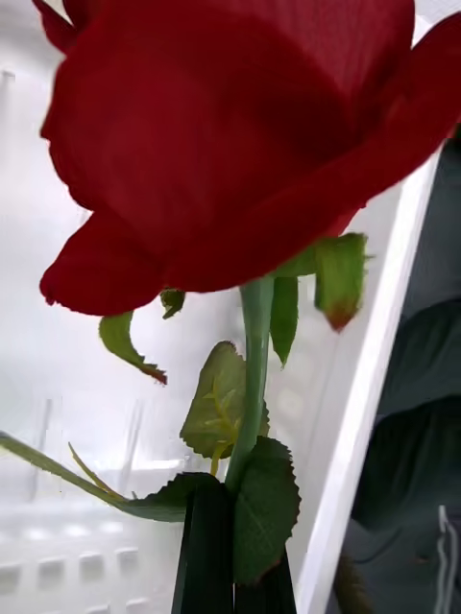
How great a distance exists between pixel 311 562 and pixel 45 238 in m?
0.243

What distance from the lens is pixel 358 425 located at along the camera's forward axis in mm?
211

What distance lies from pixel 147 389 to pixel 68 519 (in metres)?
0.101

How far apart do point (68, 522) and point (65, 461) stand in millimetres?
45

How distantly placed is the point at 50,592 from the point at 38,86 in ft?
0.978

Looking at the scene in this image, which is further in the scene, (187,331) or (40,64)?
(187,331)

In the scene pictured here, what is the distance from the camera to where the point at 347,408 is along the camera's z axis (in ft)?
0.673

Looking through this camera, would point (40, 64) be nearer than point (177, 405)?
Yes

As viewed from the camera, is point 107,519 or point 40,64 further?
point 107,519

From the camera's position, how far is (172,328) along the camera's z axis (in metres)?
0.258

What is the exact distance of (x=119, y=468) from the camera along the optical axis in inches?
10.22

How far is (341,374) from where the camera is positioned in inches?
8.27

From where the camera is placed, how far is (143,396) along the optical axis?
0.847 feet

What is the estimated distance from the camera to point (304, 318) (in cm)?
24.0

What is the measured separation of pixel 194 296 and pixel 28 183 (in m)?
0.120

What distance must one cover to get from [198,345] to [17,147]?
0.161m

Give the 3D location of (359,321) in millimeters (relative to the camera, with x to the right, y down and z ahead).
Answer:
(73, 7, 205)

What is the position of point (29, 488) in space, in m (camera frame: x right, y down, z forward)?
(-0.125, 0.115, 0.237)

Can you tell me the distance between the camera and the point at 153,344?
255mm

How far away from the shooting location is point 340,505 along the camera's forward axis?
0.226m

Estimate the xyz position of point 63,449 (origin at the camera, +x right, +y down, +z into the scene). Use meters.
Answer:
(-0.104, 0.091, 0.242)
